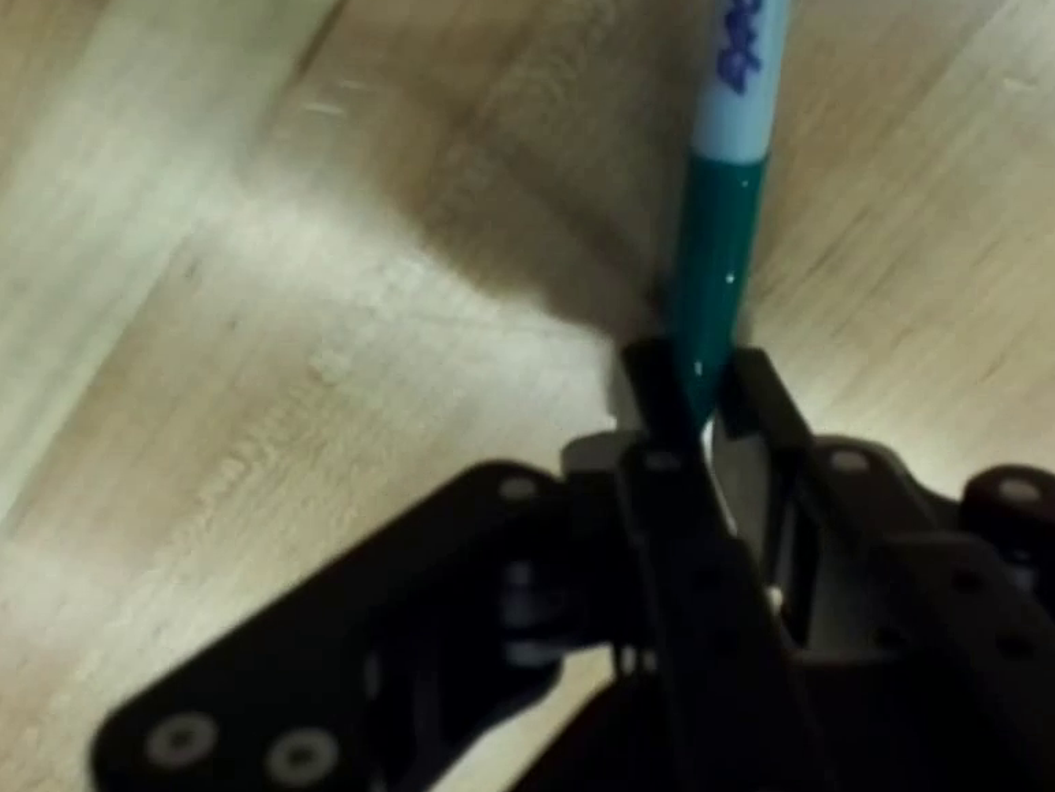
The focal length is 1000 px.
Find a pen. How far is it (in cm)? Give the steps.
Position in the image: (740, 154)
Opposite edges: (698, 111), (773, 123)
Size in pixels = √((773 - 698)² + (123 - 111)²) = 76 px
Actual size ≈ 1.1 cm
Distance = focal length × actual size / size in pixels = 1000 × 1.1 / 76 = 14.5 cm
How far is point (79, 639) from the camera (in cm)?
19.6
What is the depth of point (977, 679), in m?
0.084
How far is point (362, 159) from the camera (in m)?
0.154
